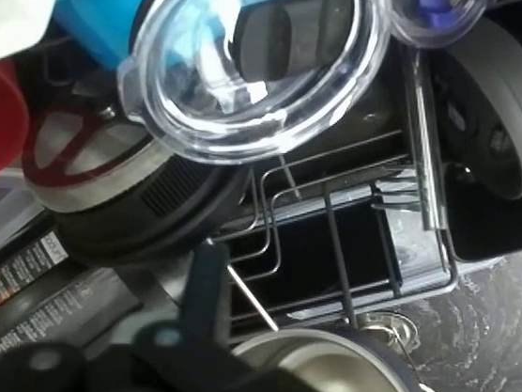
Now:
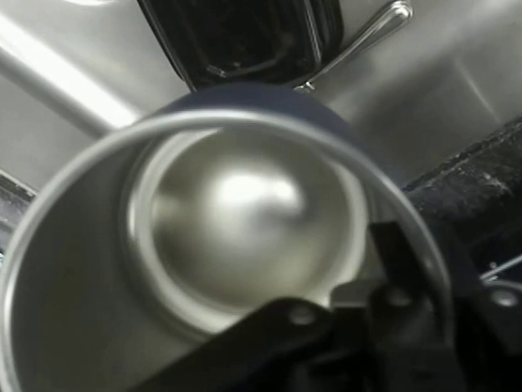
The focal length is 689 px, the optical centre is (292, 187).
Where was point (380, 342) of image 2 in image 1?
on the gripper
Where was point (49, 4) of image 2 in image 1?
out of view
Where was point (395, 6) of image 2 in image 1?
out of view
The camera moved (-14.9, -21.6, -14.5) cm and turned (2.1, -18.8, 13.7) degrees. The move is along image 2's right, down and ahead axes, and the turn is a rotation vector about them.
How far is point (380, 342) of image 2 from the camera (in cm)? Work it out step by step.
In image 1: it moves with the camera, so can't triangulate
Depth ≈ 10.8 cm
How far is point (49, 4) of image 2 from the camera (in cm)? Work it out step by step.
In image 1: out of view, so can't triangulate
Depth ≈ 55.0 cm
